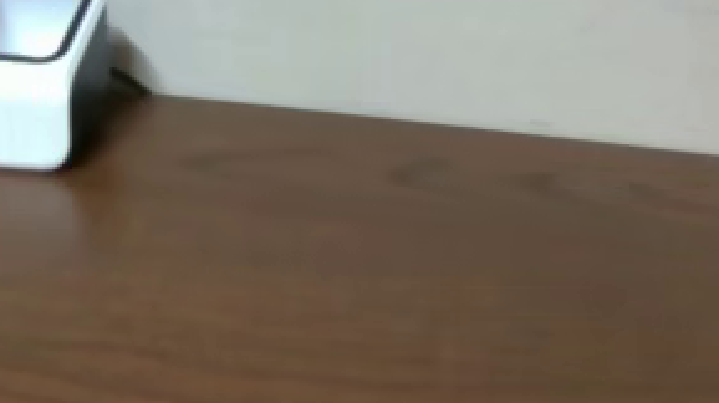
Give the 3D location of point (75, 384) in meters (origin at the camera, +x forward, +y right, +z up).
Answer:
(0.336, -0.118, -0.076)

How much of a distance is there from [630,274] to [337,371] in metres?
0.182

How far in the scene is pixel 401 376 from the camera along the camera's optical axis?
0.353m

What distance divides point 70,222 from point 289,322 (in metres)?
0.147

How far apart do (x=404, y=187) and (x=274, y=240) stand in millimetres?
101

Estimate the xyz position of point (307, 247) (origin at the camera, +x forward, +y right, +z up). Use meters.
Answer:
(0.440, -0.028, -0.025)

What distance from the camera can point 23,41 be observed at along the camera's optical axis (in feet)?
1.622

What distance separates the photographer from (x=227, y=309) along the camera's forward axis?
1.269ft

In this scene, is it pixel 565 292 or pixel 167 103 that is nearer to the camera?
pixel 565 292

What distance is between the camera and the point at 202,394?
1.102 feet

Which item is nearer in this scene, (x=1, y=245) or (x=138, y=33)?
(x=1, y=245)

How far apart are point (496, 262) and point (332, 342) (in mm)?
114

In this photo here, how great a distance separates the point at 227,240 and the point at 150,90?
21.8 centimetres

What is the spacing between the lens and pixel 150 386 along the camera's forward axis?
0.337 metres

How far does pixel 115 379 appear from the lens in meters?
0.340

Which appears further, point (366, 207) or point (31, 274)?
point (366, 207)

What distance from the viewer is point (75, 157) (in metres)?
0.512

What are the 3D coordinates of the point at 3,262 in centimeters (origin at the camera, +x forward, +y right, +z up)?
(40.8, -17.8, -3.1)

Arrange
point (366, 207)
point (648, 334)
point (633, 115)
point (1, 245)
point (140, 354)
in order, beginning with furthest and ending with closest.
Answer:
point (633, 115) → point (366, 207) → point (1, 245) → point (648, 334) → point (140, 354)

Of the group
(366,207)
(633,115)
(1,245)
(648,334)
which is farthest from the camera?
(633,115)

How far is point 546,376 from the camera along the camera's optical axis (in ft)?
1.176

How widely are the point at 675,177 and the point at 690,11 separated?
0.373 ft

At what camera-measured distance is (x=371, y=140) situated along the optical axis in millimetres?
561
